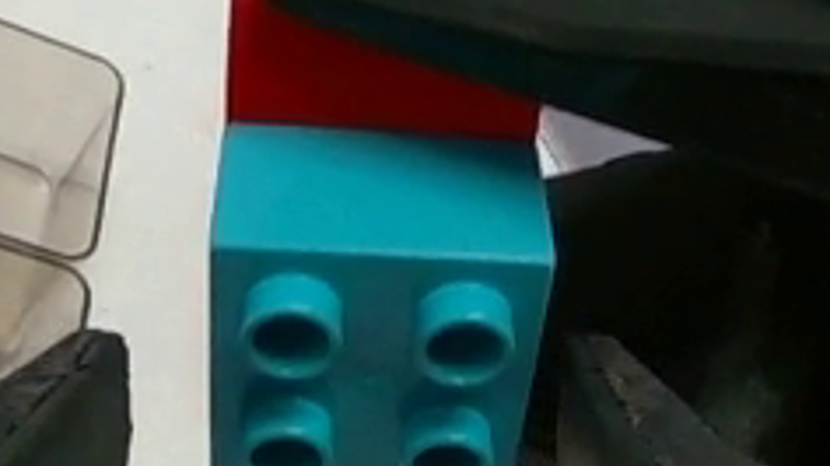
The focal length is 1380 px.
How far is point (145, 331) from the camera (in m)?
0.462
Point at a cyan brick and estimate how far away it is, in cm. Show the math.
Location: (379, 257)
Edge pixels: (212, 304), (541, 318)
Size in the image = √((541 − 212)² + (318 − 304)²) = 329 px
Actual size ≈ 3.1 cm
Depth = focal length × actual size / size in the image = 1380 × 3.1 / 329 = 13.0 cm
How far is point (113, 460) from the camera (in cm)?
14.2
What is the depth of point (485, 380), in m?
0.131
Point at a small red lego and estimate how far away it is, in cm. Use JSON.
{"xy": [292, 75], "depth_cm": 13.7}
